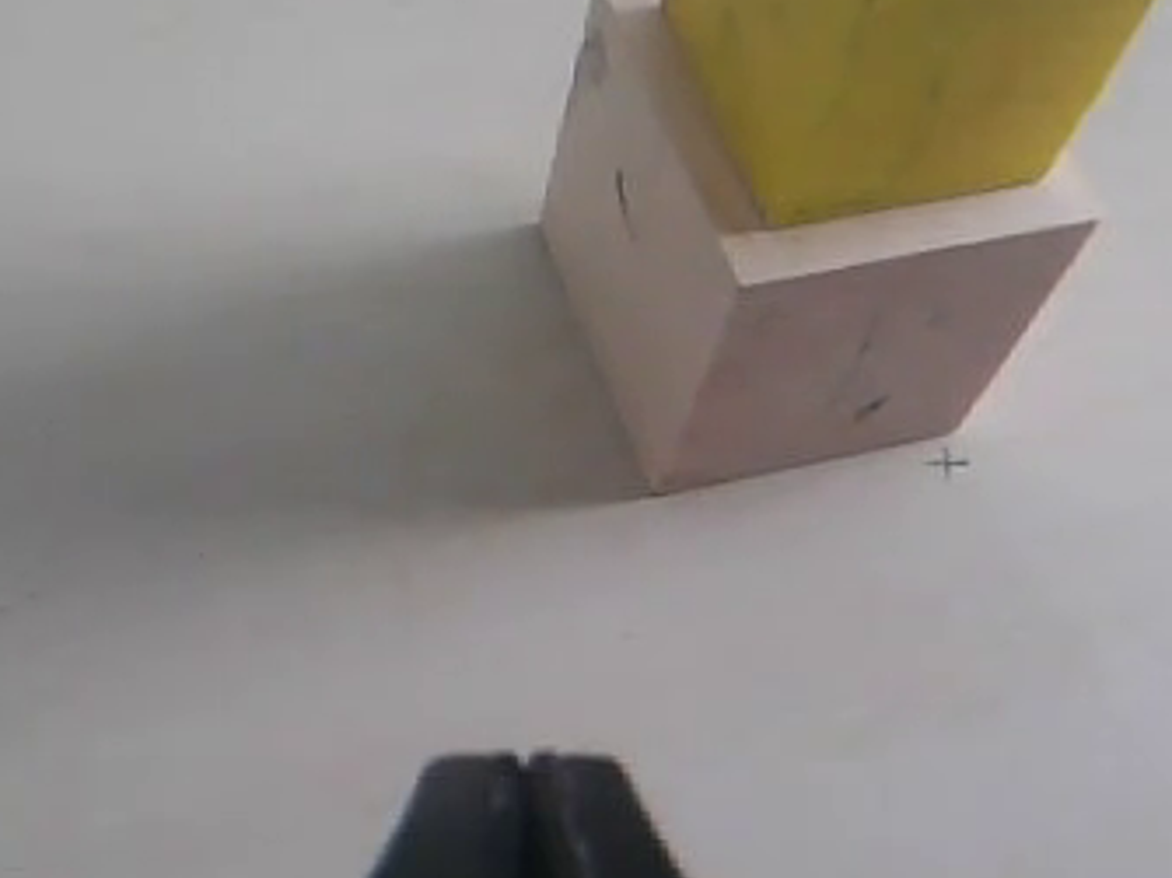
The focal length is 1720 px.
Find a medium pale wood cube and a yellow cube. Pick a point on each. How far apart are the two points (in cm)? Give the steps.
Medium pale wood cube: at (757, 348), depth ≈ 33.5 cm
Yellow cube: at (872, 82), depth ≈ 29.4 cm
Gap across the image ≈ 4.5 cm
Depth gap = 33.5 − 29.4 = 4.1 cm
Distance = √(gap across the image² + depth gap²) = √(4.5² + 4.1²) = 6.1 cm
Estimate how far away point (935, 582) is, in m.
0.38
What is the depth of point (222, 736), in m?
0.33
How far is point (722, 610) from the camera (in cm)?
36.4
